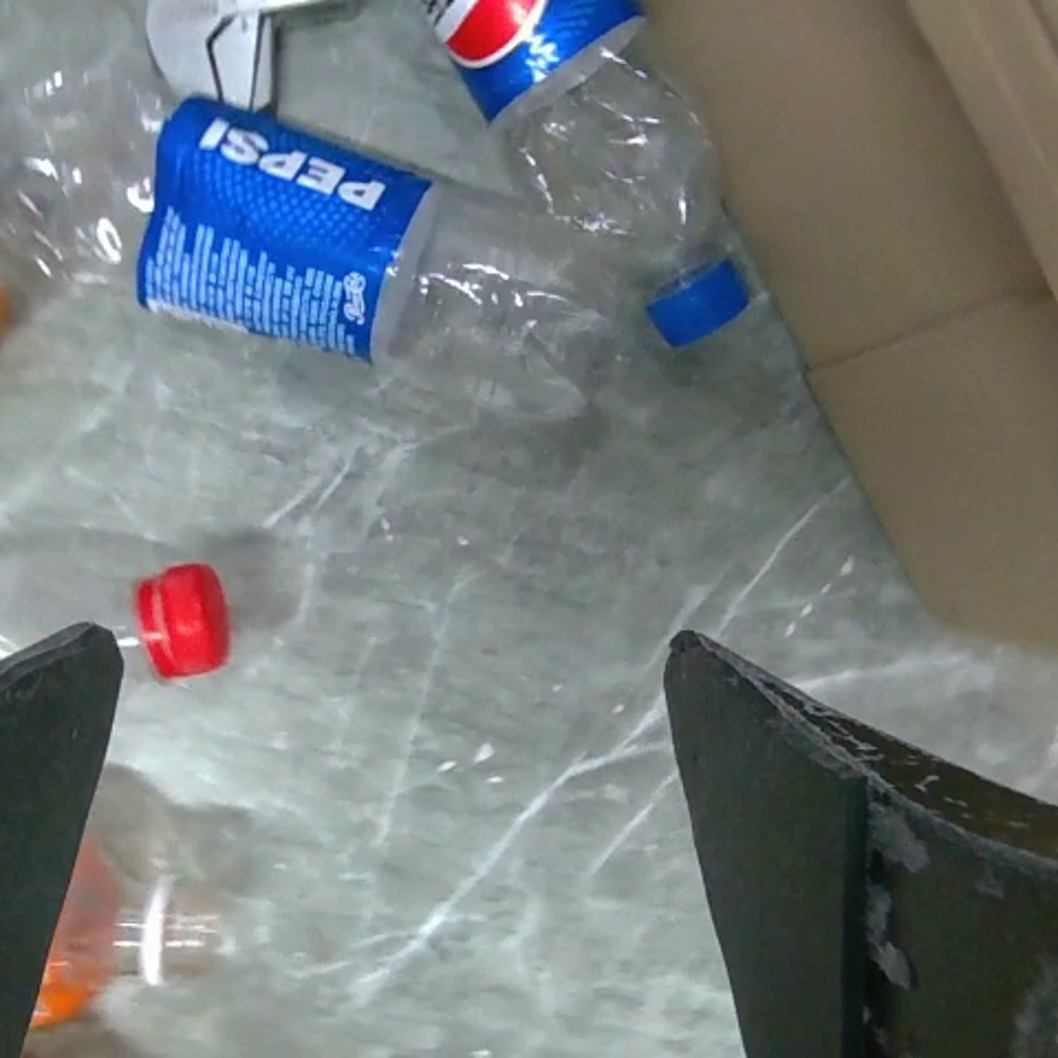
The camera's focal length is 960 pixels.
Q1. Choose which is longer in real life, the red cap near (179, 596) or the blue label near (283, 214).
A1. the blue label

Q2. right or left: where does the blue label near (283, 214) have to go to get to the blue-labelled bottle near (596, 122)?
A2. right

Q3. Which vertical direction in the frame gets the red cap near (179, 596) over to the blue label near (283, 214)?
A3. up

